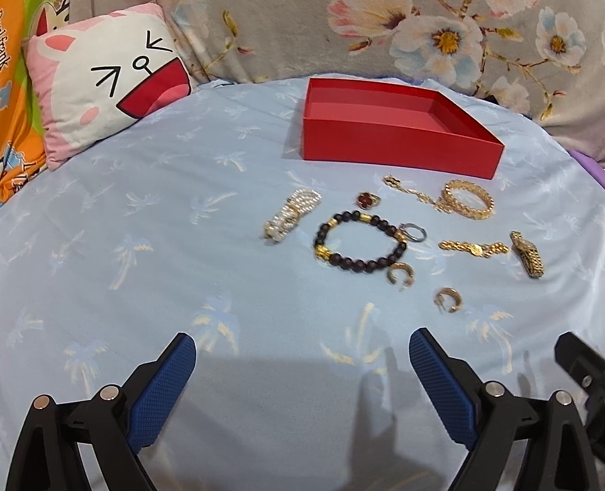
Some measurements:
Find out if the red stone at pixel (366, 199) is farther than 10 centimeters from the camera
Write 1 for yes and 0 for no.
1

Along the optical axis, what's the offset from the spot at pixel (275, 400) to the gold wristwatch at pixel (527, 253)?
About 6.1 centimeters.

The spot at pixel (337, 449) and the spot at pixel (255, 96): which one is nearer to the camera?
The spot at pixel (337, 449).

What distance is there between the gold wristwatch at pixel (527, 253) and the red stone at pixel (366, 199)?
About 15.2 centimeters.

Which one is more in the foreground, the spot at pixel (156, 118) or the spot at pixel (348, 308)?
The spot at pixel (348, 308).

